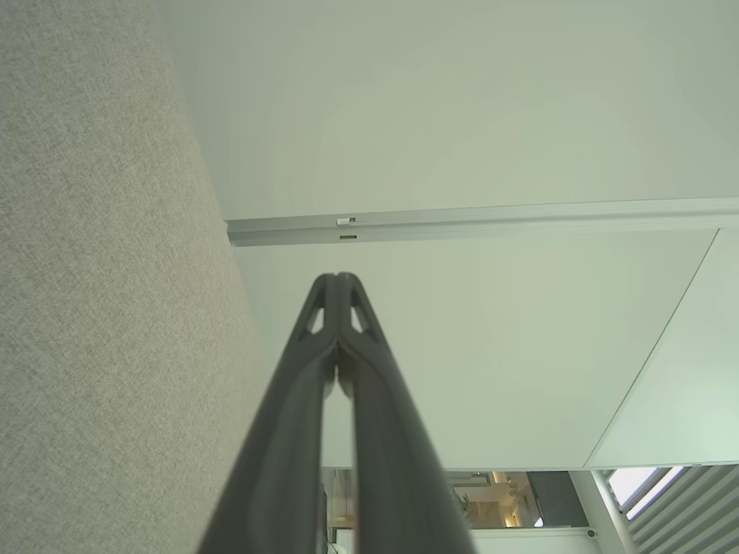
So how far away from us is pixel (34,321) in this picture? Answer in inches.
Pixel (34,321) has a depth from the camera of 5.9in.

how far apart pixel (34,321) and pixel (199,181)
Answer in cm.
The real-world distance between pixel (34,321) and pixel (199,181) is approximately 21.2cm.

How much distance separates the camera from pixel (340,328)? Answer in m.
The z-distance from the camera to pixel (340,328) is 0.082m.

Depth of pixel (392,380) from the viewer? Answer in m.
From the lens, pixel (392,380) is about 0.071m away.

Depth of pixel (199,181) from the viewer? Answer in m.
The camera is separated from pixel (199,181) by 0.330m.

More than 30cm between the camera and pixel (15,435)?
no

